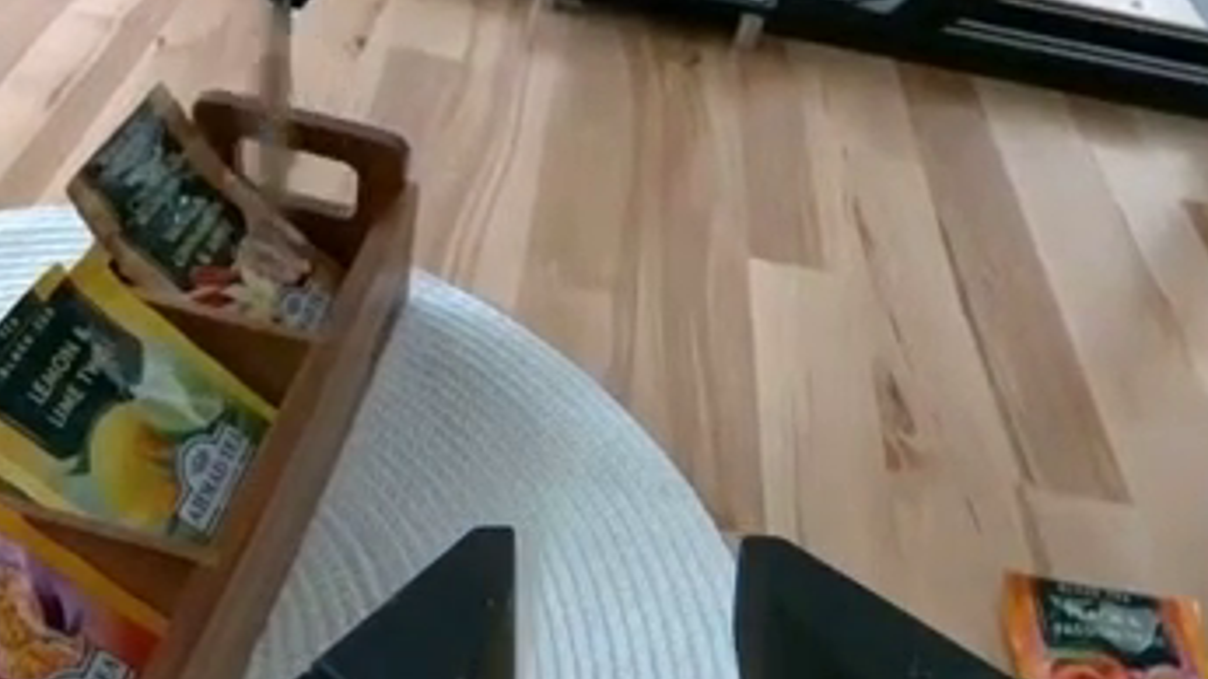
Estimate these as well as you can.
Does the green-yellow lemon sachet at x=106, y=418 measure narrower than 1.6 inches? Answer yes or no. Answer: no
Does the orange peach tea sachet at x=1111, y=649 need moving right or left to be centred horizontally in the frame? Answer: left
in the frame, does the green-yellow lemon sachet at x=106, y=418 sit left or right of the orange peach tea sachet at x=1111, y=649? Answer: left
